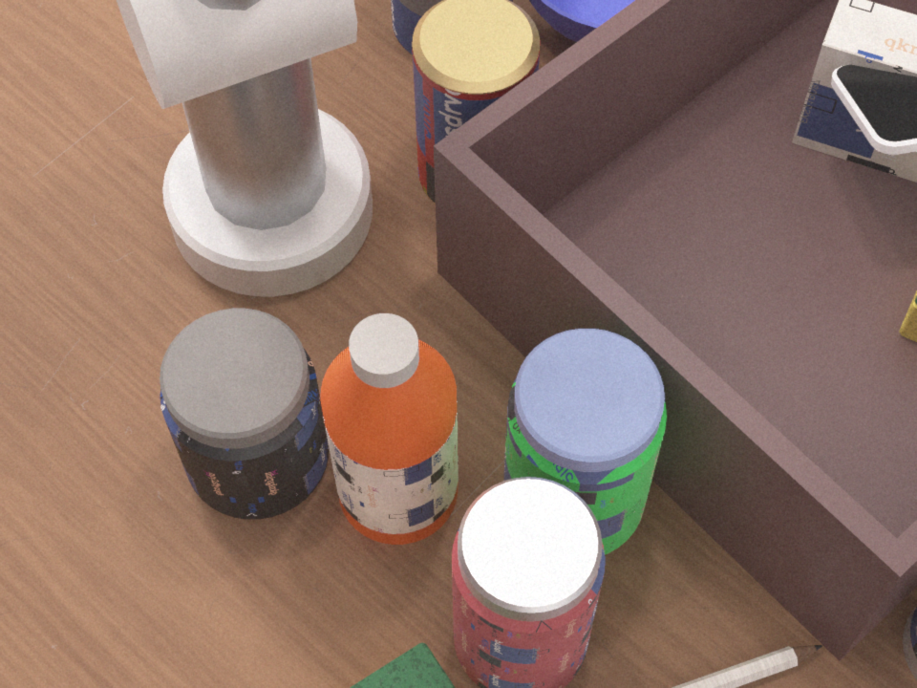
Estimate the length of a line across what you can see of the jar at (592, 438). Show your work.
Physical span ≈ 7.0 cm
Edge pixels: (507, 416), (657, 455)
Span in the image = √((657 − 507)² + (455 − 416)²) = 155 px
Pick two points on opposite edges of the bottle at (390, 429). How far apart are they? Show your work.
Physical span ≈ 6.0 cm
Edge pixels: (326, 430), (457, 428)
Span in the image = √((457 − 326)² + (430 − 428)²) = 131 px
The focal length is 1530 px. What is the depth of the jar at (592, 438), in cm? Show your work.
Depth = focal length × physical span / span in the image = 1530 × 7.0 / 155 = 69.1 cm
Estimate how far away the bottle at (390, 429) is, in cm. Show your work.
Depth = focal length × physical span / span in the image = 1530 × 6.0 / 131 = 70.1 cm
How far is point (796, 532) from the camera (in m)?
0.70
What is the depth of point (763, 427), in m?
0.68
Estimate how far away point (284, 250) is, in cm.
82.7
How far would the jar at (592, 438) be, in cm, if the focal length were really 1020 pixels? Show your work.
Depth = focal length × physical span / span in the image = 1020 × 7.0 / 155 = 46.1 cm
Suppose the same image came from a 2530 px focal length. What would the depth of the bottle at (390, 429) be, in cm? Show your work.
Depth = focal length × physical span / span in the image = 2530 × 6.0 / 131 = 115.9 cm
